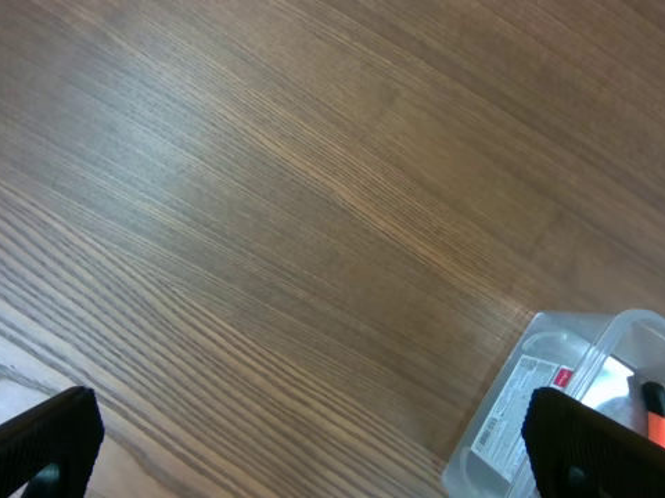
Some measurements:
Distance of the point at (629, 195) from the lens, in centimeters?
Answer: Around 38.4 cm
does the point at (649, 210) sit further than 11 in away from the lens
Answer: Yes
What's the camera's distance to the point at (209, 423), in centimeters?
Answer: Around 32.1 cm
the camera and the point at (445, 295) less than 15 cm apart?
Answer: No
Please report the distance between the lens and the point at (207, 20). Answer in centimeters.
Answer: Around 33.0 cm
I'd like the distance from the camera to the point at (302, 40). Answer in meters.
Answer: Around 0.342 m
